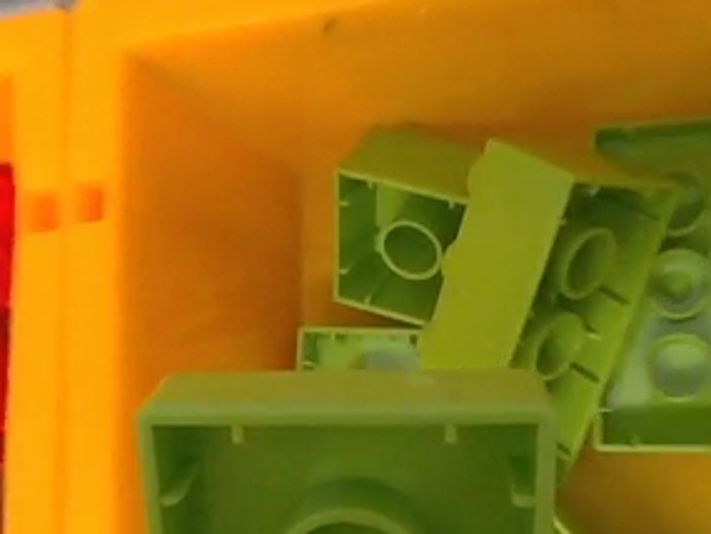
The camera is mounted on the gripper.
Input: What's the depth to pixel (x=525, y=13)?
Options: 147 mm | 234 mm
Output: 147 mm
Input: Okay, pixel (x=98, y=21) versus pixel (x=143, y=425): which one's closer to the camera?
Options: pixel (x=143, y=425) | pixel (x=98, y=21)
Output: pixel (x=143, y=425)
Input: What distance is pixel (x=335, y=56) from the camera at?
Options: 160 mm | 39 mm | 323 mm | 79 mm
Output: 160 mm
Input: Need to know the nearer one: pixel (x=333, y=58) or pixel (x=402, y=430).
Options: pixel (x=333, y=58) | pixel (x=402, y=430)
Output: pixel (x=402, y=430)
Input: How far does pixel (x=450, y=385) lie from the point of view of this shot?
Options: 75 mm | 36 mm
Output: 75 mm
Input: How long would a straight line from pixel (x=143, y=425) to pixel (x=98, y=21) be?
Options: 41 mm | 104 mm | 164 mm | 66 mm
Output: 104 mm
